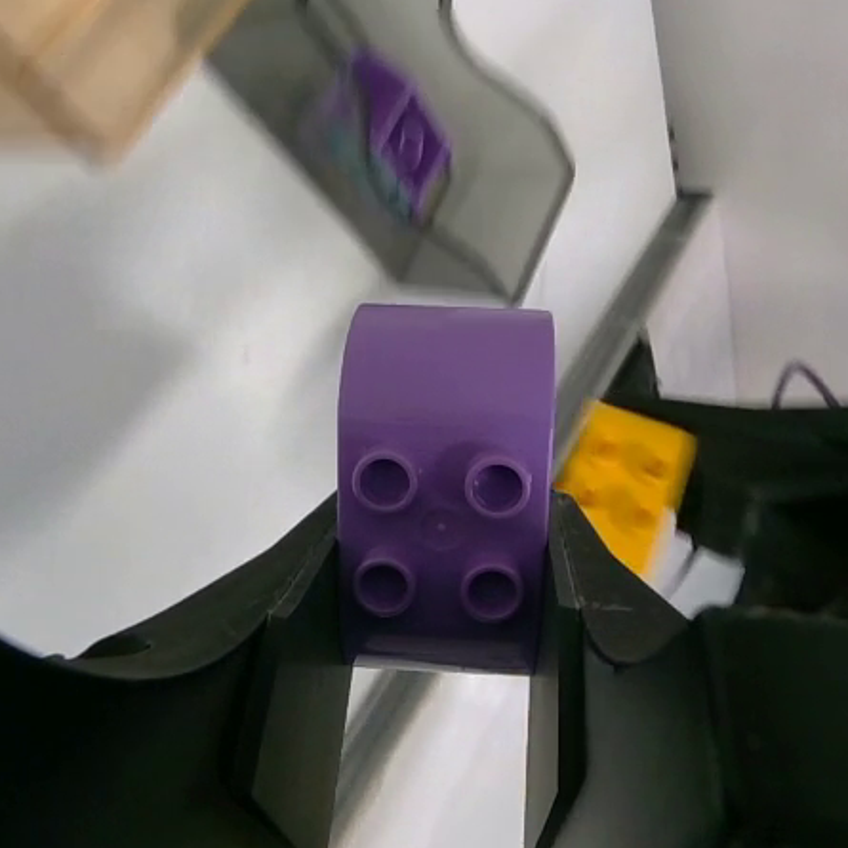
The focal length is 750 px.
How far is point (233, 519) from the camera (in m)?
0.301
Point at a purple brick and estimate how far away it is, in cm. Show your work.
Position in the image: (446, 391)
Edge pixels: (437, 667), (450, 309)
Size in the image = sqrt((450 - 437)^2 + (667 - 309)^2) = 358 px
Physical size: about 5.8 cm
Distance = focal length * physical size / size in the image = 750 * 5.8 / 358 = 12.2 cm
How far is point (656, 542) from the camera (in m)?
0.208
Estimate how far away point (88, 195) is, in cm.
23.0
